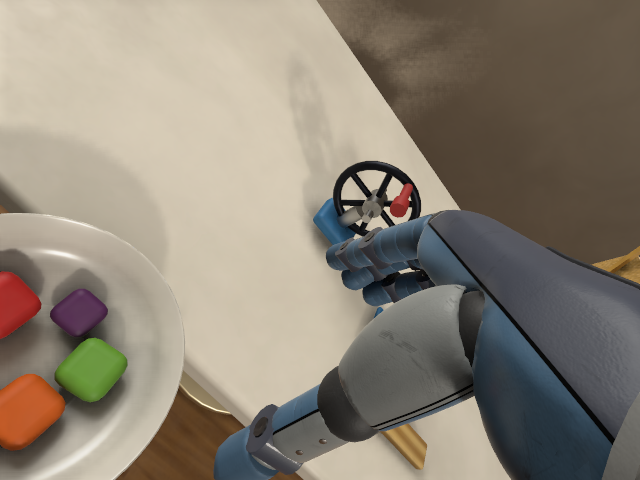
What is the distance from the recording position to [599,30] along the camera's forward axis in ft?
5.32

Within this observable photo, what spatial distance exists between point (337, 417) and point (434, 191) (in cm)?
120.6

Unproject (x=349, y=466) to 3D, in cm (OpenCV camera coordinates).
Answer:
(4.7, 36.0, 57.1)

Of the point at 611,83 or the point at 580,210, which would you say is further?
the point at 580,210

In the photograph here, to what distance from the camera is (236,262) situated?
561 millimetres

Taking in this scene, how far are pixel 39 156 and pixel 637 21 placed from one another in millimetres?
2218

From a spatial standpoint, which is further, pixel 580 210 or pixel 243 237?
pixel 580 210

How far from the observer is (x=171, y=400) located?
367 millimetres

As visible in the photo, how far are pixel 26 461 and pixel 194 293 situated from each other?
0.23 metres

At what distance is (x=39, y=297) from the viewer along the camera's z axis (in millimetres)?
369

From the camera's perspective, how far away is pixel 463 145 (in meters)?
2.14

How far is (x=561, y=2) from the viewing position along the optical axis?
1.62m

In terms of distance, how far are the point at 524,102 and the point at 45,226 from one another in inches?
85.34

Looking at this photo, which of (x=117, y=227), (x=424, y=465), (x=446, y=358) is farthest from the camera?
(x=424, y=465)

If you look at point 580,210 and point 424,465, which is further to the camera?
point 580,210

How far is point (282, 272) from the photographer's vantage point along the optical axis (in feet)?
2.03

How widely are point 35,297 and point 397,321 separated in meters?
0.40

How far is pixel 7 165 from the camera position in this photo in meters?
0.40

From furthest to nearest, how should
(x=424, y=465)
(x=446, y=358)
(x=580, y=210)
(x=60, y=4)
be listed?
(x=580, y=210), (x=424, y=465), (x=60, y=4), (x=446, y=358)

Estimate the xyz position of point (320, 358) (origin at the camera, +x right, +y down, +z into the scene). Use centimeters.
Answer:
(0.1, 20.1, 60.9)

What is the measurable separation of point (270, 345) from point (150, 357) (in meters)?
0.19

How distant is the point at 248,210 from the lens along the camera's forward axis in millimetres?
616

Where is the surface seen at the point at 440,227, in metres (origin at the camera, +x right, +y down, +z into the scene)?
(0.036, -0.004, 0.108)
